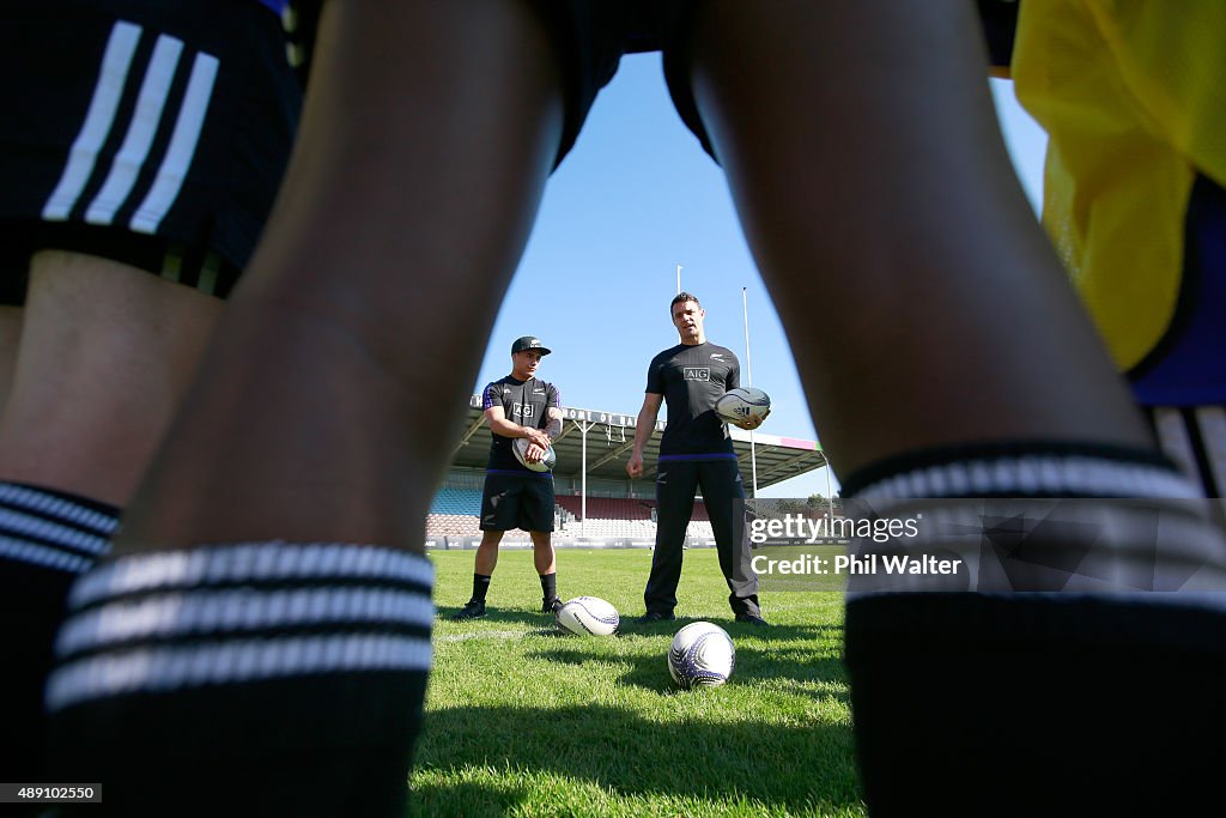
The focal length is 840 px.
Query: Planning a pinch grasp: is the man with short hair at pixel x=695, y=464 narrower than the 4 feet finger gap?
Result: yes
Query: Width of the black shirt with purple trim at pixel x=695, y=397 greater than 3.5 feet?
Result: no
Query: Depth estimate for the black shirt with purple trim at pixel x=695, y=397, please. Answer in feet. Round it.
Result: 15 feet
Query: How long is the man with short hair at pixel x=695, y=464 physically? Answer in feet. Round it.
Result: 6 feet
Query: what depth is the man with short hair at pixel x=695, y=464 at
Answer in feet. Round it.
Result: 15 feet
